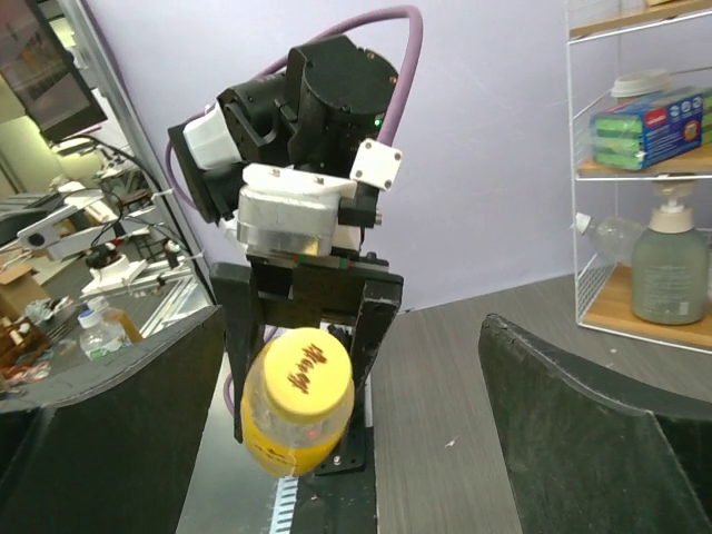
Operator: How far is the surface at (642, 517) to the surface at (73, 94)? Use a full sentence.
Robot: The surface at (642, 517) and the surface at (73, 94) sit about 73.6 cm from each other.
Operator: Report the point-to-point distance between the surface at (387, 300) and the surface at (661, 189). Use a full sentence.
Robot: Taking depth into account, the surface at (387, 300) and the surface at (661, 189) are 47.2 cm apart.
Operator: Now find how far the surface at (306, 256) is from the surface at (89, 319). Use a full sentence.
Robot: A string stretched from the surface at (89, 319) to the surface at (306, 256) would measure 63.5 cm.
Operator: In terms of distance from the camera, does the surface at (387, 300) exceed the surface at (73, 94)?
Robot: No
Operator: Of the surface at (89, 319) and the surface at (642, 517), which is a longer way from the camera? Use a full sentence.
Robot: For the surface at (89, 319) versus the surface at (642, 517), the deeper object is the surface at (89, 319).
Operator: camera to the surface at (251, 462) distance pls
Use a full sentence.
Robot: Looking through the camera, the surface at (251, 462) is about 59.9 cm away.
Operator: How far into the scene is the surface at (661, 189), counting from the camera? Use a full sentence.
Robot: Along the camera's viewing axis, the surface at (661, 189) is 52.6 cm out.
